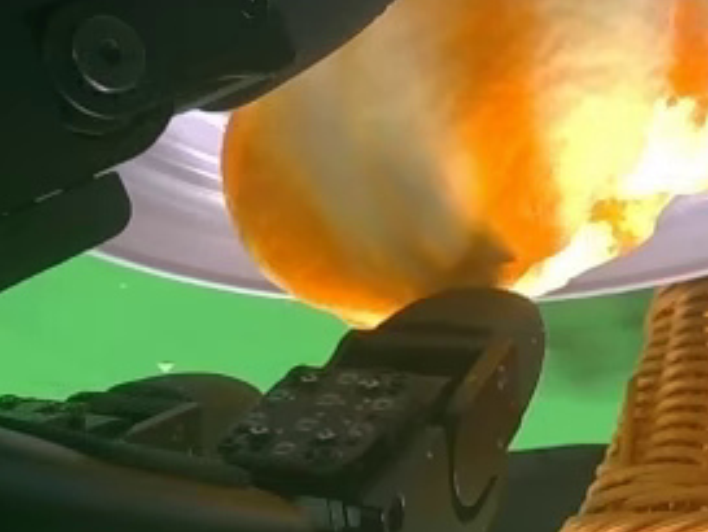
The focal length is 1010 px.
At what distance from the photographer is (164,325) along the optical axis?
0.35 meters

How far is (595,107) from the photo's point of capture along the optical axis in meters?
0.15

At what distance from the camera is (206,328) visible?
1.166ft

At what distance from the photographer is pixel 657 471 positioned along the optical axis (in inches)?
9.59

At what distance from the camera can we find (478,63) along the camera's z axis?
144 mm

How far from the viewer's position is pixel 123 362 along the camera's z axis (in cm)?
39.8

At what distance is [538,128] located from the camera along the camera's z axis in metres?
0.15

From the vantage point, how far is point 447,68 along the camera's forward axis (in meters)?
0.14
